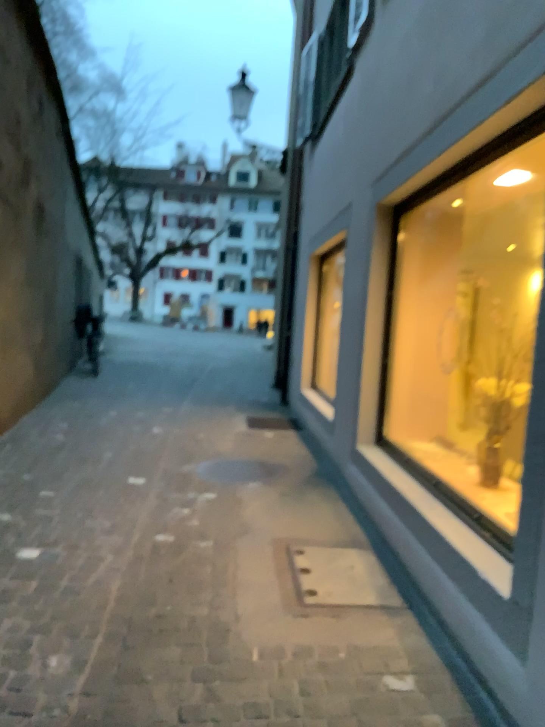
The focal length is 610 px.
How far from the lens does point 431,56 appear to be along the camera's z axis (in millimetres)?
3029

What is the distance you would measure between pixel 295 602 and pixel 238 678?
1.94ft

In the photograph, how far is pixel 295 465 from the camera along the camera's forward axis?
4793 mm

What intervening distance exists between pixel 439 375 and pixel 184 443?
2109 mm

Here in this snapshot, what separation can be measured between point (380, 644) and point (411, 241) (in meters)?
2.76

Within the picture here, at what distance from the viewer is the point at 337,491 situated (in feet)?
14.4

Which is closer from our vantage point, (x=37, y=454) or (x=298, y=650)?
(x=298, y=650)

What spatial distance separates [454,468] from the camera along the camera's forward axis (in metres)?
3.18

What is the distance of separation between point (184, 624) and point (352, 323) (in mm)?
2618

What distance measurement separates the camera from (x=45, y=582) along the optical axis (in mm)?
2762

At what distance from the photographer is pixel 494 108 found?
2270mm

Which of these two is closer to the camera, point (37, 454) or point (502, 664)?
point (502, 664)

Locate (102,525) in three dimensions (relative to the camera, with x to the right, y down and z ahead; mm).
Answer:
(-971, 974, 3490)

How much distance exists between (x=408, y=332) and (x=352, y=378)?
0.52m

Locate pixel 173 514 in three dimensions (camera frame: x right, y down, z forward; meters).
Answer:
(-0.61, 0.98, 3.77)

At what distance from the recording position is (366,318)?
14.1 ft

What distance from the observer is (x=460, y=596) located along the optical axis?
2.29 m

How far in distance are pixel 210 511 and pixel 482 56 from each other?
2.89 meters

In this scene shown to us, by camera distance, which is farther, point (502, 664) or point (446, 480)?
point (446, 480)

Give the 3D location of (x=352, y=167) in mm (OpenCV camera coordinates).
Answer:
(637, -1485, 4809)

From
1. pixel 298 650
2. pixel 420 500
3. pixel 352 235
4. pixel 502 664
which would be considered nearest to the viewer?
pixel 502 664

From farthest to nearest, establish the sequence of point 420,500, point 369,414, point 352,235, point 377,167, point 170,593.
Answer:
point 352,235, point 369,414, point 377,167, point 420,500, point 170,593

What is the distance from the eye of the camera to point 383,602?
9.06ft
